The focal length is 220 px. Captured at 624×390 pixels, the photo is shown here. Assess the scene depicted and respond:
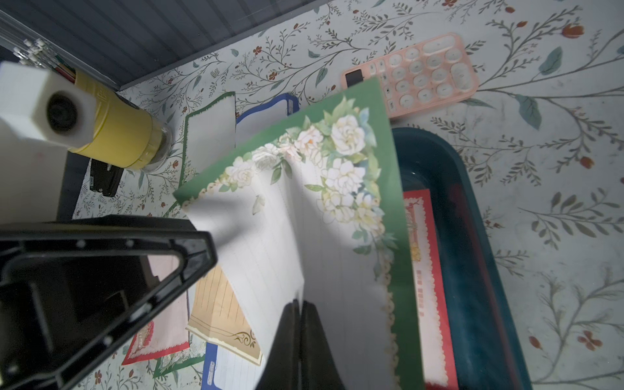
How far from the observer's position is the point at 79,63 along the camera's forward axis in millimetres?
536

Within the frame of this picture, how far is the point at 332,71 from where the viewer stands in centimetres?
32.7

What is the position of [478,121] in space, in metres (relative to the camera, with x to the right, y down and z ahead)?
(0.190, -0.070, 0.235)

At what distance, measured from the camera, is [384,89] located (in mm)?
270

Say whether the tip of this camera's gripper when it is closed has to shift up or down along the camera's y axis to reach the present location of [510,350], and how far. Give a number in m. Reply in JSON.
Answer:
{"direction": "down", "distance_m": 0.044}

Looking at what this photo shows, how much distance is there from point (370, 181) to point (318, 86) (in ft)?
0.902

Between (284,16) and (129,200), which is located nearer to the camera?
(284,16)

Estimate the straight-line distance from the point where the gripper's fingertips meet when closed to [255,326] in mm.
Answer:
57

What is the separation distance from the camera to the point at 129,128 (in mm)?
352

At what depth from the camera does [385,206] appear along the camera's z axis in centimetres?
9.4

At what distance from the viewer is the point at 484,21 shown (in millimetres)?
258

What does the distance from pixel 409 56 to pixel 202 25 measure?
1.426 feet

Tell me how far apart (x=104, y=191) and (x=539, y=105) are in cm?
70.9

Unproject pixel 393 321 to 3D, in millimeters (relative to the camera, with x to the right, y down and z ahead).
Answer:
(39, 51, 92)

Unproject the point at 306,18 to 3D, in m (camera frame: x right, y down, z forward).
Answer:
(0.008, -0.278, 0.376)

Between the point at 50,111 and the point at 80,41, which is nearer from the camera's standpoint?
the point at 50,111

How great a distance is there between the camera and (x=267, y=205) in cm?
12.5

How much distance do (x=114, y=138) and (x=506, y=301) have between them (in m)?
0.496

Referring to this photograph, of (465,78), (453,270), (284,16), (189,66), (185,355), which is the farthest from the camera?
(189,66)

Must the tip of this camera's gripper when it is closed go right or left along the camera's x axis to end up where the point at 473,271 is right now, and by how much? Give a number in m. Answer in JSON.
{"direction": "right", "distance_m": 0.138}

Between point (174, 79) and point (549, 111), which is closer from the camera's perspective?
point (549, 111)

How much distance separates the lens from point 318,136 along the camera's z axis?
0.108m

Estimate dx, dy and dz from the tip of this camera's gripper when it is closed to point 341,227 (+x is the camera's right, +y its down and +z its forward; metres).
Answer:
(0.018, -0.035, 0.008)

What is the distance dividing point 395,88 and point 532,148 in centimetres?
14.5

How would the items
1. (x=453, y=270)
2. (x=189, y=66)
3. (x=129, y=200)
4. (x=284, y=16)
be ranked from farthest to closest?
1. (x=189, y=66)
2. (x=129, y=200)
3. (x=284, y=16)
4. (x=453, y=270)

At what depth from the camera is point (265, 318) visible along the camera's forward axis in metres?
0.130

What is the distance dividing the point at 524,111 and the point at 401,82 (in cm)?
12.4
